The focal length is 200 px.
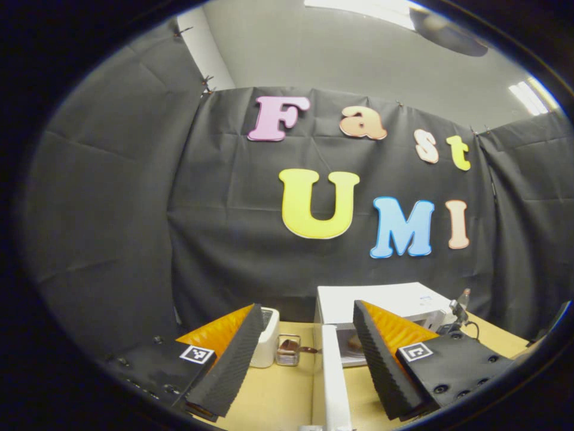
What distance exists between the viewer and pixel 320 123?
2.898 ft

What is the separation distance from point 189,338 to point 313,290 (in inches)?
29.57

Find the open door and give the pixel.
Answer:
(332,383)

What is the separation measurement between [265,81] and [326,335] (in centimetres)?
286.1

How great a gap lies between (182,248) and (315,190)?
0.68 metres

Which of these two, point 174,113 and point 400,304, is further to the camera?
point 174,113

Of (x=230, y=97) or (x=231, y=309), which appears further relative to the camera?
(x=230, y=97)

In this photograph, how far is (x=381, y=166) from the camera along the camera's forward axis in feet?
2.77

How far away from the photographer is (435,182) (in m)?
0.82

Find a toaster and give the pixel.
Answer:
(267, 344)

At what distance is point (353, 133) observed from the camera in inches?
34.18

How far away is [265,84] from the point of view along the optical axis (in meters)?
2.01

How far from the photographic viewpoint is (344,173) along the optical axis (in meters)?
0.84

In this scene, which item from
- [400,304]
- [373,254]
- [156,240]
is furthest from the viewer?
[373,254]

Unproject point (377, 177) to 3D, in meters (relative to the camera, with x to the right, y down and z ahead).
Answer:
(0.436, -0.213, 0.838)

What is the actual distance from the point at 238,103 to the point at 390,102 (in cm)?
93.8

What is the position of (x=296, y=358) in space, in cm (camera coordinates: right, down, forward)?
(1.3, 50.4, 43.4)

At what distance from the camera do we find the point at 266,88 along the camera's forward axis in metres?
0.93

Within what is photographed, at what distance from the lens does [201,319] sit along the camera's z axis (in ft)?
2.43
